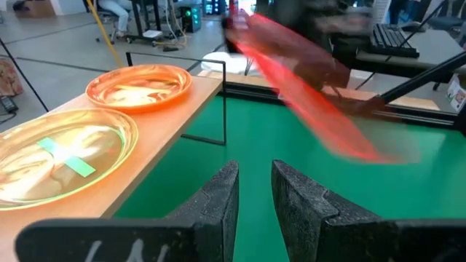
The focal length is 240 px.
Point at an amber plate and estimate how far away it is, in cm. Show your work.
Location: (132, 89)
Opposite edges: (86, 88), (188, 88)
Apparent size = 188 - 86 = 102 px
True size ~ 14.8 cm
Distance from the camera = focal length * true size / apparent size = 240 * 14.8 / 102 = 34.8 cm
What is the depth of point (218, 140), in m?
0.52
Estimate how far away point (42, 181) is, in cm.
22.5
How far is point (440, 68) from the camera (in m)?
0.50
